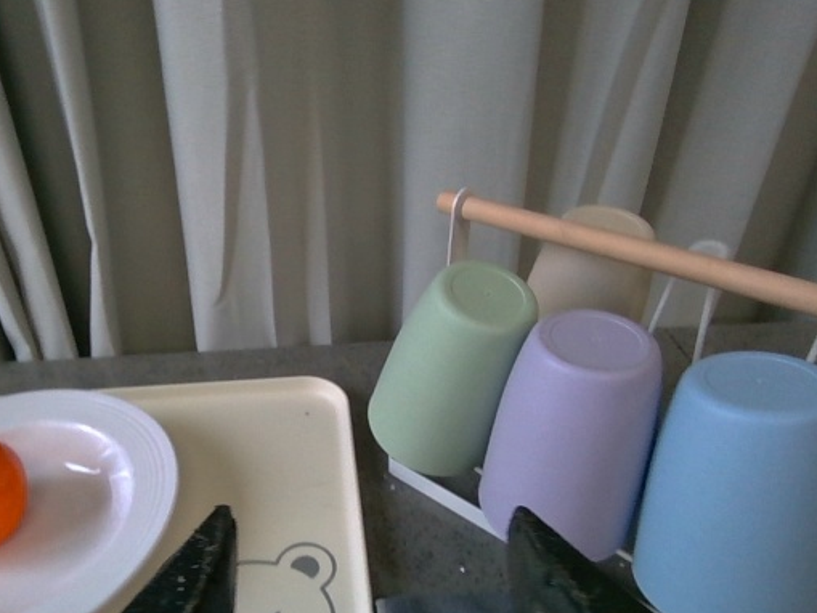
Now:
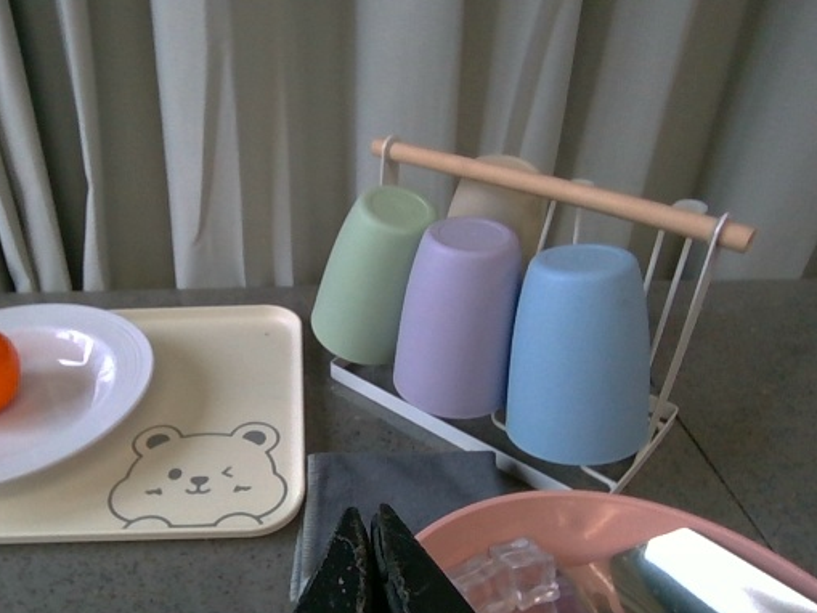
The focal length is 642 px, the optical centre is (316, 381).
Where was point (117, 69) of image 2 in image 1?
[120, 110]
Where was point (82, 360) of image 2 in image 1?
[95, 465]
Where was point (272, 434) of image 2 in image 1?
[326, 560]
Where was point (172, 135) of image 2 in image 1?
[187, 185]
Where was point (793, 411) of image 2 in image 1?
out of view
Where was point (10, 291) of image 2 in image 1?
[9, 359]
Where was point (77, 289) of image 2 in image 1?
[85, 356]
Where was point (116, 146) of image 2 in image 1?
[122, 198]
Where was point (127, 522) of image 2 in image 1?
out of view
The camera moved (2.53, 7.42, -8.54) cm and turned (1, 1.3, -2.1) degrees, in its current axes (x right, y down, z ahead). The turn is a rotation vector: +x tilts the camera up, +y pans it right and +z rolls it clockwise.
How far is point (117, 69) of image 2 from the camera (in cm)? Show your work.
Match in image 1: (120, 110)
Lens distortion: small
Without the rotation = (120, 110) rotated by (-1, -1.3, 2.1) degrees = (115, 114)
Disparity in y = 114 − 69 = 45 px
Pixels from centre = 114 − 381 = -267 px
Depth = (focal length × move down − pixels from centre × move ahead) / disparity = (642 × 7.42 − (-267) × (-8.54)) / 45 = (4763.64 − 2280.18) / 45 = 2483.46 / 45 = 55.2 cm
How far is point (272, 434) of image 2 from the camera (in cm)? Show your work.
Match in image 1: (326, 560)
Lens distortion: small
Without the rotation = (326, 560) rotated by (-1, -1.3, 2.1) degrees = (305, 572)
Disparity in y = 572 − 434 = 138 px
Pixels from centre = 572 − 381 = 191 px
Depth = (focal length × move down − pixels from centre × move ahead) / disparity = (642 × 7.42 − 191 × (-8.54)) / 138 = (4763.64 − (-1631.14)) / 138 = 6394.78 / 138 = 46.3 cm
